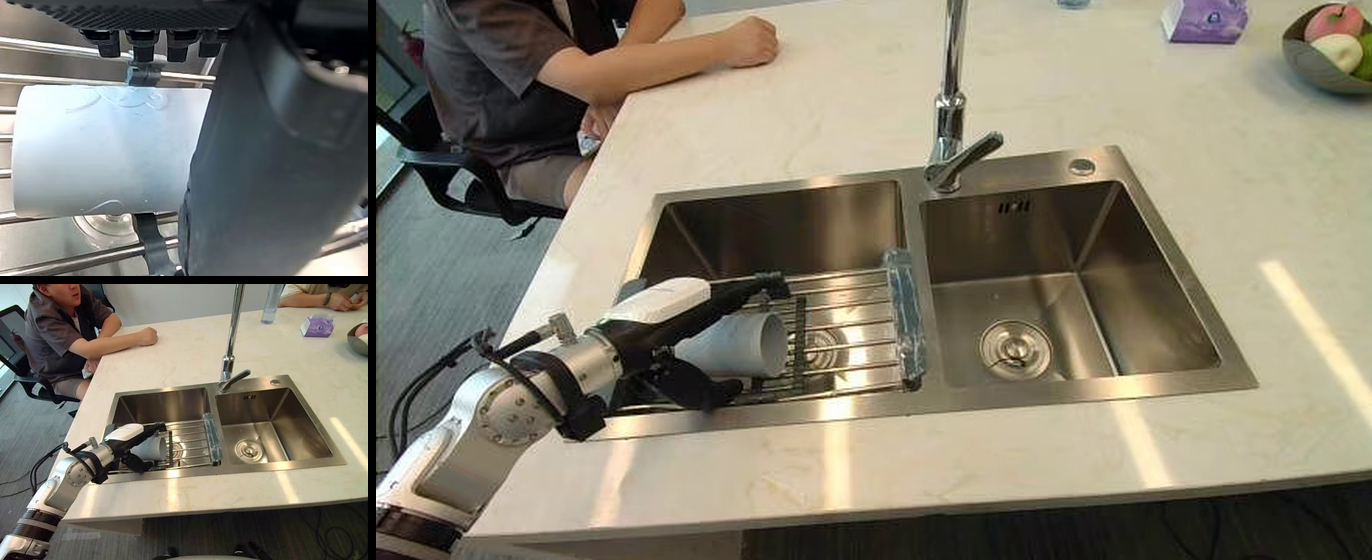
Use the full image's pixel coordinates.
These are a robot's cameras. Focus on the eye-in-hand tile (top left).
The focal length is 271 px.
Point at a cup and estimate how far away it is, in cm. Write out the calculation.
Location: (103, 150)
Endpoints: (110, 214), (111, 86)
Size in the image = √((111 − 110)² + (214 − 86)²) = 128 px
Actual size ≈ 6.8 cm
Distance from the camera = focal length × actual size / size in the image = 271 × 6.8 / 128 = 14.4 cm
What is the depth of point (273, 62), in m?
0.05
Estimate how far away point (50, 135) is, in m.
0.13
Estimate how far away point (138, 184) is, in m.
0.14
